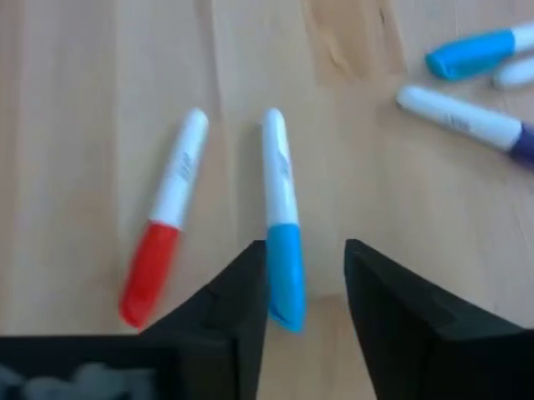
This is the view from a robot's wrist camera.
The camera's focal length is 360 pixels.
Would a robot that believes the purple-capped marker at (x=508, y=132) is further left than the blue-capped marker at (x=280, y=217) in this view be mistaken?
Answer: yes
Which side of the photo, top or bottom, should a crop start from so that the red-capped marker at (x=161, y=222) disappears before the purple-capped marker at (x=508, y=132)?
Answer: bottom
If this image were mirrored top-to-bottom, would the purple-capped marker at (x=508, y=132) then be to the left or right of the red-capped marker at (x=161, y=222)?
Answer: right
After the wrist spins the camera half a turn around its viewing axis, where would the blue-capped marker at (x=280, y=217) be relative to the red-capped marker at (x=161, y=222): right or left?
Answer: left
